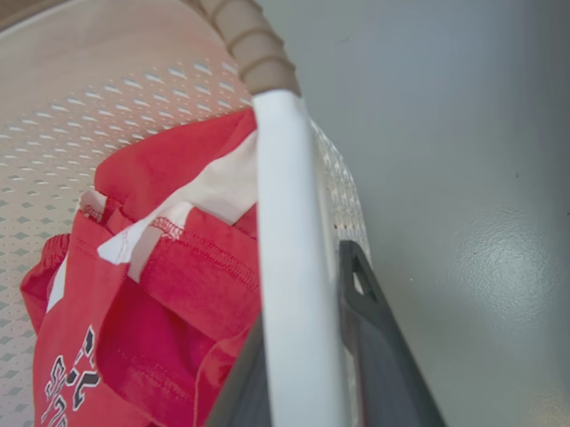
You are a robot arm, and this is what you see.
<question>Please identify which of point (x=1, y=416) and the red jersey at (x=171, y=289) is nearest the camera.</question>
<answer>The red jersey at (x=171, y=289).</answer>
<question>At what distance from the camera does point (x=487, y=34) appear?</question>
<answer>17.8 centimeters.</answer>
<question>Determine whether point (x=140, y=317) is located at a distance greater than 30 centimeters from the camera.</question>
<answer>No.</answer>
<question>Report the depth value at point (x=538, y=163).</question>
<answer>16.3 centimeters.</answer>
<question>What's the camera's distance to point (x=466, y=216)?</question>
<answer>17.4 centimeters.</answer>
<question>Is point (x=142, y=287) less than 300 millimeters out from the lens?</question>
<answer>Yes.</answer>
